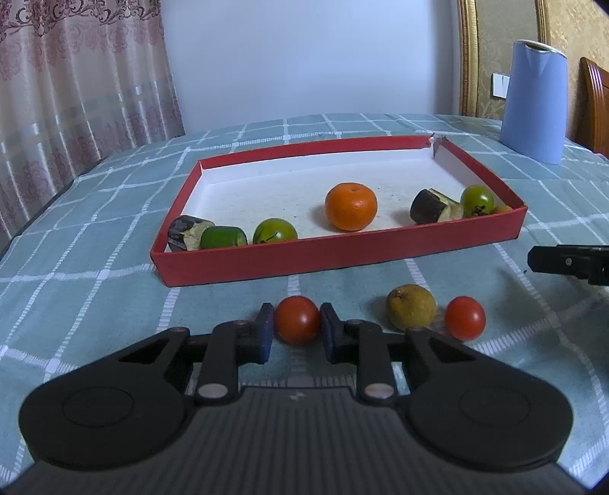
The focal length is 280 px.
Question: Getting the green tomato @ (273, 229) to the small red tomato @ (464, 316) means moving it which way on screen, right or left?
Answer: Right.

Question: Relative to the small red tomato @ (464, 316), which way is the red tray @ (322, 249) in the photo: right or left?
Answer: Left.

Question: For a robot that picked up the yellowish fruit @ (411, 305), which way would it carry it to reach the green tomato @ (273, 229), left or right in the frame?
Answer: Left.

